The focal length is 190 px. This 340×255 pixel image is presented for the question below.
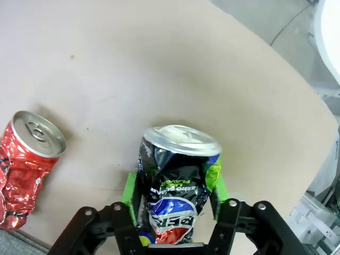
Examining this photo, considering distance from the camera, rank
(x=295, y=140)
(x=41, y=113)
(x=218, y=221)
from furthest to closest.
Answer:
(x=295, y=140) > (x=41, y=113) > (x=218, y=221)

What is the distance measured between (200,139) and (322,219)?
1366 mm

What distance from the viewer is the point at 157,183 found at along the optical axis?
0.381ft

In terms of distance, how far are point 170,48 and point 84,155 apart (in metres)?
0.12

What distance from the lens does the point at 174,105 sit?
156 mm

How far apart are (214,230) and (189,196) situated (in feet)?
0.13

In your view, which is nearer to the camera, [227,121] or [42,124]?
[42,124]

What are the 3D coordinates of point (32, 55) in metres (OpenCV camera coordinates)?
(-0.121, -0.068, 0.129)

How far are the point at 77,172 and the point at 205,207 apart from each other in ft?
0.43

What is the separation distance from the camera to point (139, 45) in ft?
0.46

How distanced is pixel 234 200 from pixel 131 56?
0.13 m

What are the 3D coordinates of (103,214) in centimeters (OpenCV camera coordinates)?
(-3.7, 4.6, 9.6)

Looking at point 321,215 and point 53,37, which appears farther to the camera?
point 321,215

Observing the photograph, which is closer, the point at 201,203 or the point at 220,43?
the point at 201,203

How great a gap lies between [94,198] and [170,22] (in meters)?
0.17

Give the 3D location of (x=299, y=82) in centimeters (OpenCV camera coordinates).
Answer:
(13.2, -5.0, 16.2)

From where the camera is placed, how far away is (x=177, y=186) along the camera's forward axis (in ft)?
0.38

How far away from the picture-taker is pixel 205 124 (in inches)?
6.40

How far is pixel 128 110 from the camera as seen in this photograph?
0.15m

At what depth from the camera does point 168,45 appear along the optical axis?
0.14 meters

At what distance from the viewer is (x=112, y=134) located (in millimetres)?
156

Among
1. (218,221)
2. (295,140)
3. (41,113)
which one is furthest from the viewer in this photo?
(295,140)

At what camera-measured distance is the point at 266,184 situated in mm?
188
